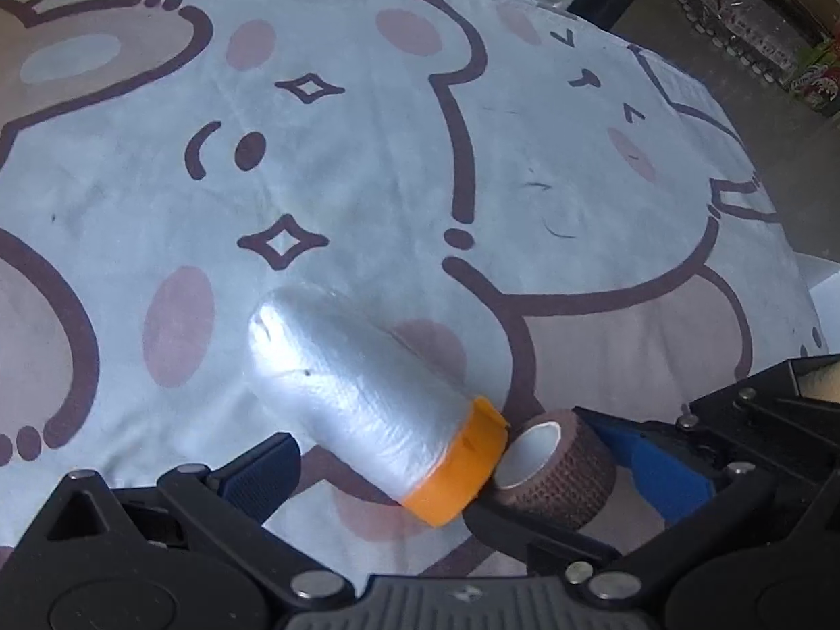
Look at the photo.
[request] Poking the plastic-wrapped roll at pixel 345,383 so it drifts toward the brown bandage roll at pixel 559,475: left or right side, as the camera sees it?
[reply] left
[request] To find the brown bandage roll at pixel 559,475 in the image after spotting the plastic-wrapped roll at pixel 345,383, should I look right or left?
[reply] right
